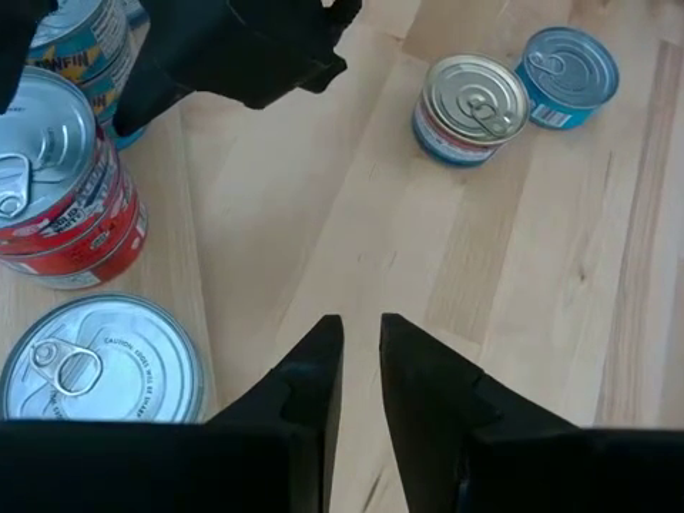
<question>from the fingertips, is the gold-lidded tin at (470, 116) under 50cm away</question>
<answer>yes</answer>
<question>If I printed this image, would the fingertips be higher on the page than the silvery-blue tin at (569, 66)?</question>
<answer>No.</answer>
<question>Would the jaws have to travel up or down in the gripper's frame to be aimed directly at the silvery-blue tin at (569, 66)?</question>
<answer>Go up.</answer>
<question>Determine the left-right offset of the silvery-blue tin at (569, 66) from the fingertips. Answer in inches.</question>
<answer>Something like 8in to the right.</answer>
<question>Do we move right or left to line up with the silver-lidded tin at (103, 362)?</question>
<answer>I'm going with left.</answer>
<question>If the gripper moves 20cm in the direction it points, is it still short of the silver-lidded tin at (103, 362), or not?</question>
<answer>no</answer>
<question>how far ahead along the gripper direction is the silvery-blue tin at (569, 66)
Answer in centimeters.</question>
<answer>Close to 33cm.</answer>
